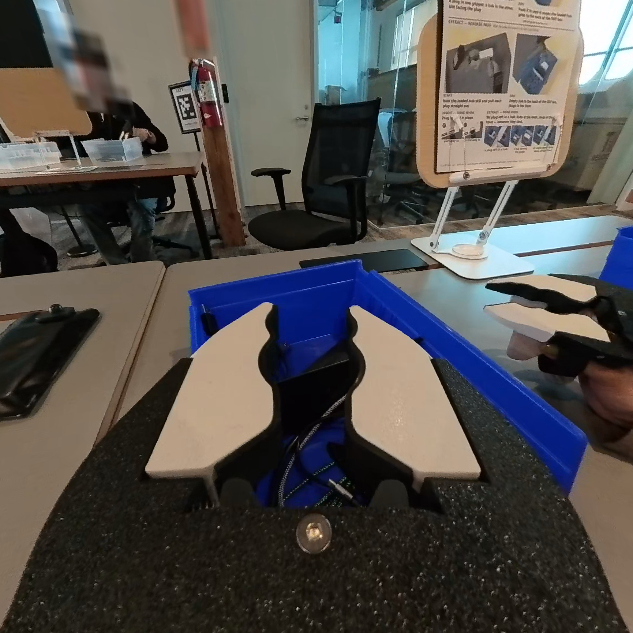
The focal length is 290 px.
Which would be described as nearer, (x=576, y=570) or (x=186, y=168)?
(x=576, y=570)

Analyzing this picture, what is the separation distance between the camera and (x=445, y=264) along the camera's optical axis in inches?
23.83

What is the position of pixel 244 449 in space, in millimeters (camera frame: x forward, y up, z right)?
(64, -30, -16)

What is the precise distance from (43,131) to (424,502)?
2.02 metres

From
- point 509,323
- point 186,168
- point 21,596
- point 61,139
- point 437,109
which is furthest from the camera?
point 61,139

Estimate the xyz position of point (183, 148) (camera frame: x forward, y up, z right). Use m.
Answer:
(3.297, 1.811, -1.451)

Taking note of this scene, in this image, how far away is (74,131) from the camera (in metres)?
1.39

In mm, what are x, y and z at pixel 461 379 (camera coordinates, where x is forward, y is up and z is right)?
(85, -19, 42)

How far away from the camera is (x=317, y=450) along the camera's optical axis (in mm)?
270

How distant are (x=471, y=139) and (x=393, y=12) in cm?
403.8

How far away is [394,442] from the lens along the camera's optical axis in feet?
0.22

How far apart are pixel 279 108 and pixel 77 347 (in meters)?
3.76

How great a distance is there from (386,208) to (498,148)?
282.5 centimetres

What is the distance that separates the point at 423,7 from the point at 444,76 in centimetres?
426.3

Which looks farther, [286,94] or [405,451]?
[286,94]

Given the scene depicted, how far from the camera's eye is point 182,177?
3.47 m

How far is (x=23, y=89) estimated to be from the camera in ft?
4.19

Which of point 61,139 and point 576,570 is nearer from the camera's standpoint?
point 576,570

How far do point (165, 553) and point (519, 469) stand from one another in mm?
68

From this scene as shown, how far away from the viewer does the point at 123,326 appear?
42.5 cm

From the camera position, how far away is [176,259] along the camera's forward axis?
2.42 meters

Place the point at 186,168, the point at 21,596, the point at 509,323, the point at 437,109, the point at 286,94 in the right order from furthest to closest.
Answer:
1. the point at 286,94
2. the point at 186,168
3. the point at 437,109
4. the point at 509,323
5. the point at 21,596

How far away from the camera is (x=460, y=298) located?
498 mm
